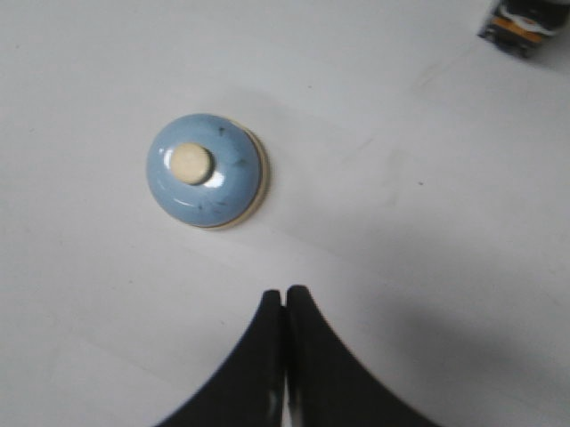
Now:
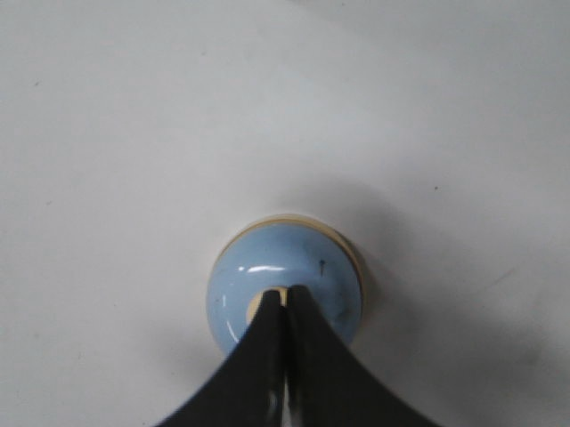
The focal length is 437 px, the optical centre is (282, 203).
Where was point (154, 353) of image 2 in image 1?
[115, 232]
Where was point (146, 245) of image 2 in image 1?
[103, 152]
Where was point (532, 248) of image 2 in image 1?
[383, 121]
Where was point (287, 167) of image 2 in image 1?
[203, 83]
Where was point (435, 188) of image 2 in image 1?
[312, 87]
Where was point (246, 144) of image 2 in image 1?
[171, 69]
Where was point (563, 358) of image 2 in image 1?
[414, 199]
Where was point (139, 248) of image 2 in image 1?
[98, 154]
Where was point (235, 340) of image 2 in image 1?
[164, 189]
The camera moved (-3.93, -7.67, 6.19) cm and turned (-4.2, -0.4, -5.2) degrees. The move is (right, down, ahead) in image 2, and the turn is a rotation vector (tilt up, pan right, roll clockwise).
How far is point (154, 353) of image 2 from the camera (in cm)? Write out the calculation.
Same point in image 1: (115, 232)
Lens distortion: small
Corrected for the turn = (115, 232) rotated by (4.2, 0.4, 5.2) degrees = (118, 185)
Shift in y = 185 - 353 = -168 px
Pixels from centre = 185 - 203 = -18 px
Depth = (focal length · move down - pixels from centre · move ahead) / shift = (437 · (-7.67) - (-18) · 6.19) / (-168) = (-3351.79 - (-111.42)) / (-168) = -3240.37 / (-168) = 19.3 cm
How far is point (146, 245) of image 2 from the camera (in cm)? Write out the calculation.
Same point in image 1: (103, 152)
Lens distortion: small
Corrected for the turn = (103, 152) rotated by (4.2, 0.4, 5.2) degrees = (111, 103)
Shift in y = 103 - 245 = -142 px
Pixels from centre = 103 - 203 = -100 px
Depth = (focal length · move down - pixels from centre · move ahead) / shift = (437 · (-7.67) - (-100) · 6.19) / (-142) = (-3351.79 - (-619)) / (-142) = -2732.79 / (-142) = 19.2 cm
